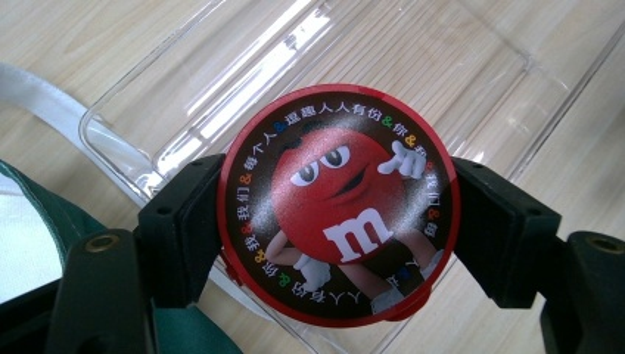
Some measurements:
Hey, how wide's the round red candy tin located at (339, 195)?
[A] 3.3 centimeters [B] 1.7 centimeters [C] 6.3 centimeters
[C]
